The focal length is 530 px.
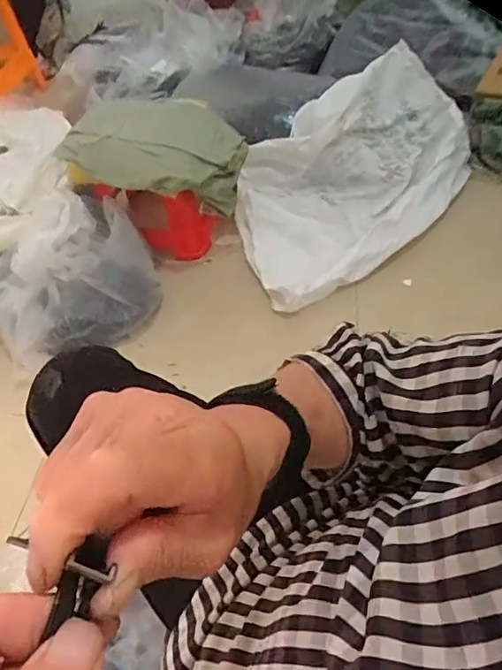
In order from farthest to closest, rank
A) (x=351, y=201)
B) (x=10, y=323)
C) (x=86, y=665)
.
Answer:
(x=351, y=201)
(x=10, y=323)
(x=86, y=665)

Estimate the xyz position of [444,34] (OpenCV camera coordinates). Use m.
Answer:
(0.566, -0.878, 1.557)

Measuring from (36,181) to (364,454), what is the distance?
117.9 centimetres

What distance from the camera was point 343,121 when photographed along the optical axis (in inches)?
55.16

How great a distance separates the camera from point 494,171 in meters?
1.457

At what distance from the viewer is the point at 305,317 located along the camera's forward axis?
1278 mm

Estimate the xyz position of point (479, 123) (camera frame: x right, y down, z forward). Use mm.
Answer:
(659, -610, 1538)

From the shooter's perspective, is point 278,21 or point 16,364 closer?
point 16,364

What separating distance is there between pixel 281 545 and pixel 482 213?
1239mm

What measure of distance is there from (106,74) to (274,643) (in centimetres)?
193.4

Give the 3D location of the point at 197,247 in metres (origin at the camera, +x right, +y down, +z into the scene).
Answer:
(-0.140, -0.230, 1.393)

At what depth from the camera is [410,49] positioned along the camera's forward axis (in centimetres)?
138.6

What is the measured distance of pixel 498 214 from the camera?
140.6 cm

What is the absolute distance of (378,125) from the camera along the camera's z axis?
1381 mm

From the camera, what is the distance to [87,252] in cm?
130.4

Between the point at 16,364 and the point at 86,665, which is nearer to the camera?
the point at 86,665

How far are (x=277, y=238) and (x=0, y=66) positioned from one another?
4.941ft

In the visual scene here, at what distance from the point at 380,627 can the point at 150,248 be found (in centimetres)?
118.7

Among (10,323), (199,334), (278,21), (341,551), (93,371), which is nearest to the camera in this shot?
(341,551)

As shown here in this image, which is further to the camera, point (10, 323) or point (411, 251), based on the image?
point (411, 251)

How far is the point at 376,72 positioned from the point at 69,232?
84.8cm

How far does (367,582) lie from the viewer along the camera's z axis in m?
0.283

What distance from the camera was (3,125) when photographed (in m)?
1.634
